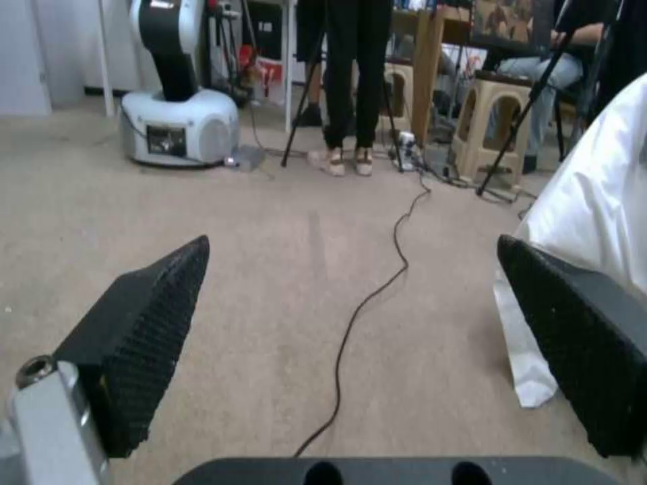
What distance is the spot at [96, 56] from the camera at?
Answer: 247 centimeters.
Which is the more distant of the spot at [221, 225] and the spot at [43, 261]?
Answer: The spot at [221, 225].
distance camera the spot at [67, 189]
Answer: 130 centimeters.
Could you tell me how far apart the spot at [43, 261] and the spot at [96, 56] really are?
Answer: 213 centimeters.
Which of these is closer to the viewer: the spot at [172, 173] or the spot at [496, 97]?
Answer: The spot at [172, 173].
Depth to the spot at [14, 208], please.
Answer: 113 centimeters.
